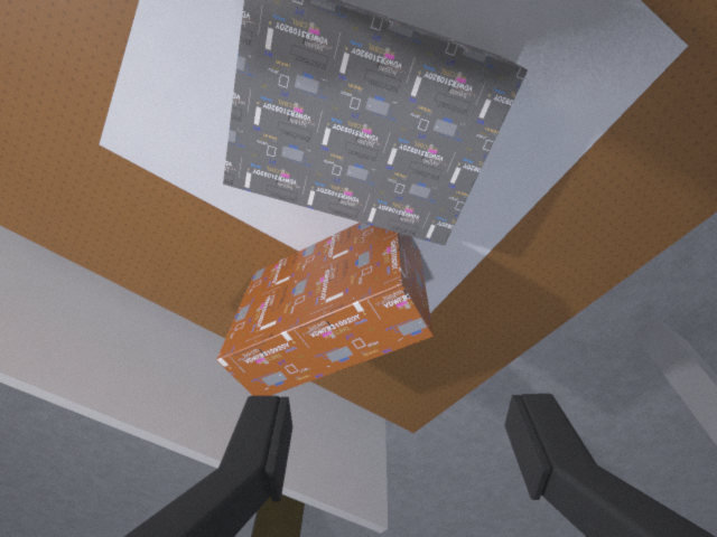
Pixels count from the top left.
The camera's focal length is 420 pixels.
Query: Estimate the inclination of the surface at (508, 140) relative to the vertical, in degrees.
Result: 90
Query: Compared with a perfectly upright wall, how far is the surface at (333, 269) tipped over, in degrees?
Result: 0
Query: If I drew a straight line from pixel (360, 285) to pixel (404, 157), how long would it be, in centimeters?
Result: 13.3
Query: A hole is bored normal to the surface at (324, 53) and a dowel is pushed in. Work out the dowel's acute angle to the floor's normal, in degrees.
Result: 0
